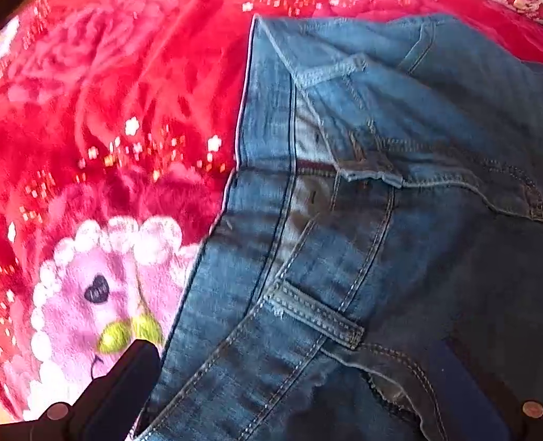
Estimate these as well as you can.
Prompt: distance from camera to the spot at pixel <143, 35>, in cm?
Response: Somewhere near 24.9 centimeters.

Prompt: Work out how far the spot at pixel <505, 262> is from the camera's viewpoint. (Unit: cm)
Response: Somewhere near 14.2 centimeters.

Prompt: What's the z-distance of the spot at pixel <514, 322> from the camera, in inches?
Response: It's roughly 5.0 inches from the lens.

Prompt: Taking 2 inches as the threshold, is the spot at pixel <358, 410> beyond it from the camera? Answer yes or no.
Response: yes

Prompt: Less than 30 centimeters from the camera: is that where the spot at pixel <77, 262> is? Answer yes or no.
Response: yes

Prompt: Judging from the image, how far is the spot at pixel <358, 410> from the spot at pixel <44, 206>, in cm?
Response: Just about 21.3 centimeters.

